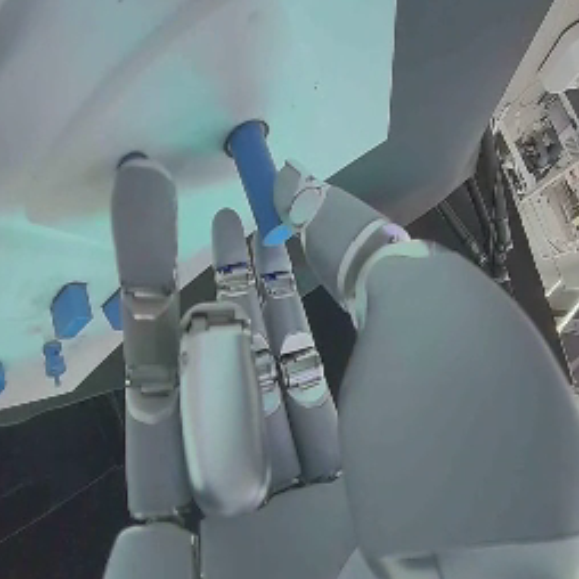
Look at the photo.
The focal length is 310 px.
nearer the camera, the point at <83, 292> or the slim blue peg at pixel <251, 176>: The slim blue peg at pixel <251, 176>
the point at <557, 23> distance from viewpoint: 112.0 centimetres
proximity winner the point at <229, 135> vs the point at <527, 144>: The point at <229, 135>
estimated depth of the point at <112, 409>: 83.4 centimetres
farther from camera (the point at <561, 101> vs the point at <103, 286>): The point at <561, 101>
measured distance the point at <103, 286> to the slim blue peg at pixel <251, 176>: 11.2 centimetres
